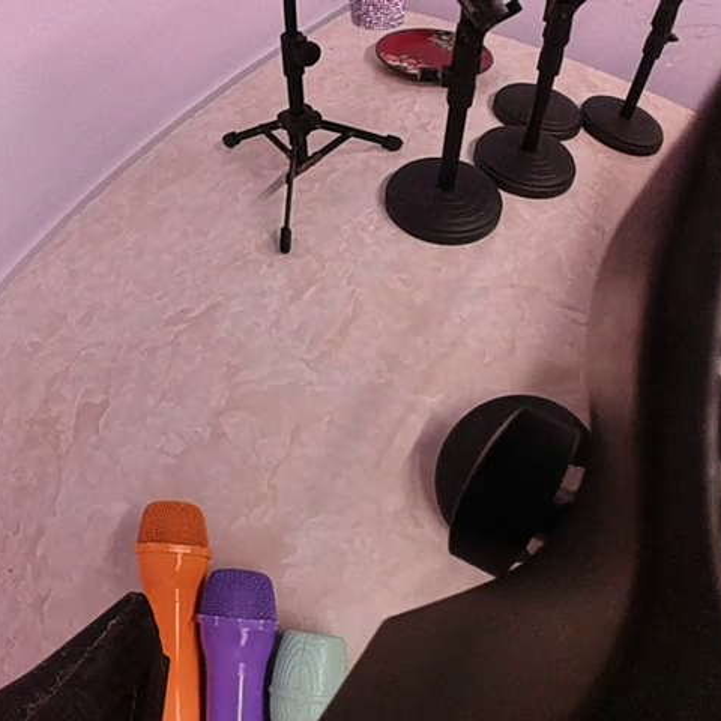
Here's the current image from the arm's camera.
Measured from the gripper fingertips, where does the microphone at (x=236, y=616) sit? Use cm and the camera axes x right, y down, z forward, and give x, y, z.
(-7.9, 9.0, 17.0)
